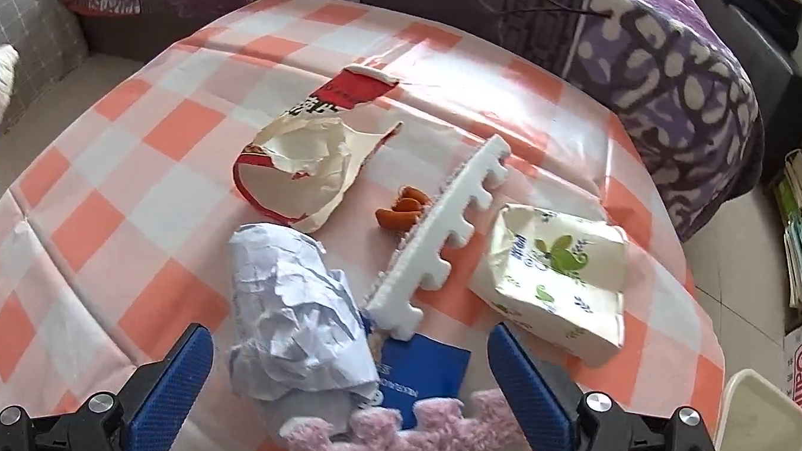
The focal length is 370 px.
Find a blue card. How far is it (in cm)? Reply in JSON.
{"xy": [424, 369], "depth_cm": 15.2}
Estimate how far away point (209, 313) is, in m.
0.186
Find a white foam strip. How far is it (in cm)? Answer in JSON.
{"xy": [442, 228], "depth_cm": 17.4}
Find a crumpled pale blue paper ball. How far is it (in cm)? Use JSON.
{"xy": [292, 316], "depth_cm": 11.9}
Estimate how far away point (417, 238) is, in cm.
16.9
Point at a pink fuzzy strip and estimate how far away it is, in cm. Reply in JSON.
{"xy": [400, 441], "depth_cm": 11.5}
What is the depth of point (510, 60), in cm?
31.1
